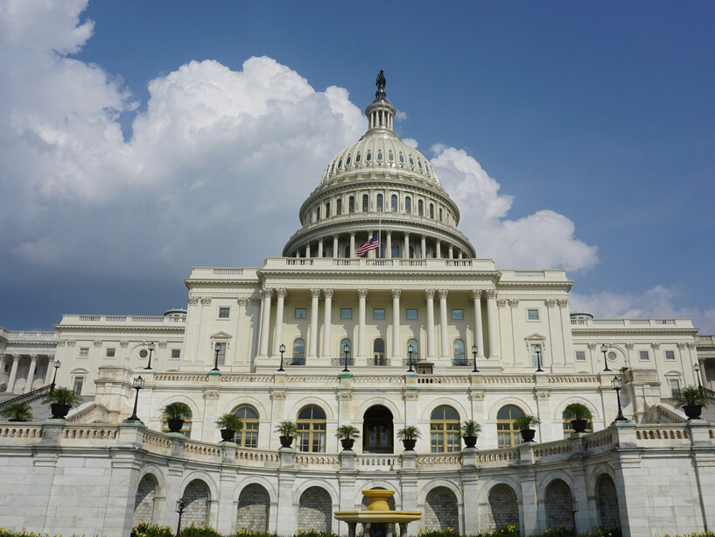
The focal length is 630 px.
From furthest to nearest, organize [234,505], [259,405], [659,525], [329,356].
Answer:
1. [329,356]
2. [259,405]
3. [234,505]
4. [659,525]

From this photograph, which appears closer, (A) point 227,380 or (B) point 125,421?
(B) point 125,421

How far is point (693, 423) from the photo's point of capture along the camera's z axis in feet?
82.7

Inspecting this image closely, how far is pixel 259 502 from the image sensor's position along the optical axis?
32.0 m

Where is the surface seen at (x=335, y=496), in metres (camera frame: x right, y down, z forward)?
(-1.11, 11.75, 32.61)

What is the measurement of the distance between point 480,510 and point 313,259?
47.6m

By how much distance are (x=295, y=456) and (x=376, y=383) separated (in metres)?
10.3

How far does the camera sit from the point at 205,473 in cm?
3000

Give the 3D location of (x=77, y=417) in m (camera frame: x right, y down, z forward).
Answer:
(-16.17, 8.63, 37.45)

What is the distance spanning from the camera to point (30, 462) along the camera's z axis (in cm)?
2656

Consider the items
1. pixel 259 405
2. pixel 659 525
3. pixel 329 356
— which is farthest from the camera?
pixel 329 356

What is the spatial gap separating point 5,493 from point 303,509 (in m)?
13.5

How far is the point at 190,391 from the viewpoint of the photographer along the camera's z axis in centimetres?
4239

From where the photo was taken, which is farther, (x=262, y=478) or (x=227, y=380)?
(x=227, y=380)

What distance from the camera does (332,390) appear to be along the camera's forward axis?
41.8m

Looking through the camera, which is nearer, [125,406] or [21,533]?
[21,533]

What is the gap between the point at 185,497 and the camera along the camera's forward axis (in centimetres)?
2951

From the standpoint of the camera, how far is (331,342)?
7221cm

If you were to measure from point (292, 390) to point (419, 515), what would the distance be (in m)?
19.2

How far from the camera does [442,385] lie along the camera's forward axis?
41964 mm

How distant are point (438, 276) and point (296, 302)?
16917 millimetres

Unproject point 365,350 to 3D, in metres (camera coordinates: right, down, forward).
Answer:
(0.92, 9.28, 70.87)

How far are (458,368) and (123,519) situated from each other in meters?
41.0
